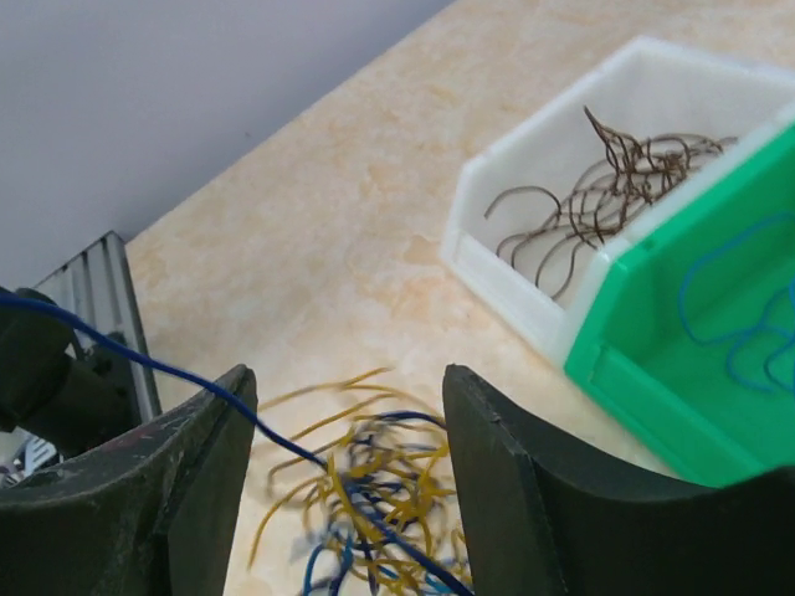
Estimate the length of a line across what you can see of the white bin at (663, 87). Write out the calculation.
Actual span ≈ 18.6 cm
Edge pixels: (481, 298), (719, 56)
Span in the image = √((719 − 481)² + (298 − 56)²) = 339 px
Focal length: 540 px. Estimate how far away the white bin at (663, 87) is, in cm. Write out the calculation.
Distance = focal length × actual span / span in the image = 540 × 18.6 / 339 = 29.6 cm
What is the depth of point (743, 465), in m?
0.20
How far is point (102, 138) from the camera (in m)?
0.62
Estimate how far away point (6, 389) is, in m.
0.35
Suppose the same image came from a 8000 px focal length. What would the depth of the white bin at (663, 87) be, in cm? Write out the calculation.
Distance = focal length × actual span / span in the image = 8000 × 18.6 / 339 = 438.9 cm
